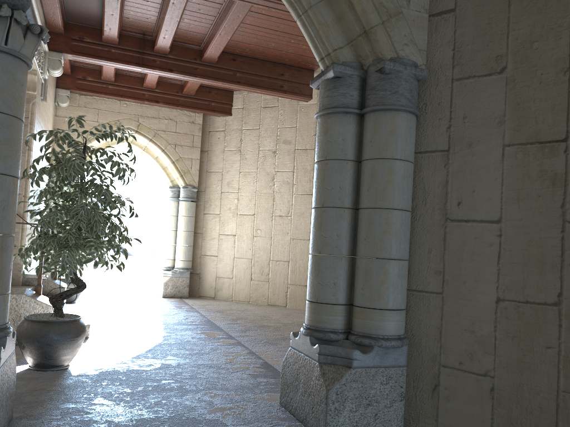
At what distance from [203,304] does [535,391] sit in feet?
17.8

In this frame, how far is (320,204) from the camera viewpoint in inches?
94.9

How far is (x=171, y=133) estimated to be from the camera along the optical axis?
7669mm

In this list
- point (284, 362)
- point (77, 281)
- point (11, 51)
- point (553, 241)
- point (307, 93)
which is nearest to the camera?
point (11, 51)

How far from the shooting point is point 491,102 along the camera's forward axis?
2.23 metres

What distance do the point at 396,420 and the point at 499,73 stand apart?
5.39ft

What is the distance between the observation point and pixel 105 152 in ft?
10.2

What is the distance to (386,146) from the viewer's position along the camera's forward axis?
7.50 feet

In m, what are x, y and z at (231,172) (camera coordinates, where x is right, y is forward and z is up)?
(-0.84, 7.82, 1.01)

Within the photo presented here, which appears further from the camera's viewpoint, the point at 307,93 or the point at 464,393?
the point at 307,93

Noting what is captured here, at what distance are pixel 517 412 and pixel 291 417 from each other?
1.04 metres

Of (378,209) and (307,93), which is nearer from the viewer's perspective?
(378,209)

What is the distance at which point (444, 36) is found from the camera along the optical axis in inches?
94.3

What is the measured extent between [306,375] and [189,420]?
1.95ft

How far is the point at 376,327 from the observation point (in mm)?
2258

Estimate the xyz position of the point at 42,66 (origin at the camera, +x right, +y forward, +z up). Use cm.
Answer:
(-258, 523, 181)

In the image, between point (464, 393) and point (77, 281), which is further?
point (77, 281)

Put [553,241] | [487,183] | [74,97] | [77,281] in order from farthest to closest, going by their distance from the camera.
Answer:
[74,97]
[77,281]
[487,183]
[553,241]

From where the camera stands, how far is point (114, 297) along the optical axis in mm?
7186

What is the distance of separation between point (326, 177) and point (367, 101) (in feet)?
1.34

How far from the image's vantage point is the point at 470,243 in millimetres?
2248

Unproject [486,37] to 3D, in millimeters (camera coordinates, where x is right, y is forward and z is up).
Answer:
(923, 2263, 914)

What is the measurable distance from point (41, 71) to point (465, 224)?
15.7 feet
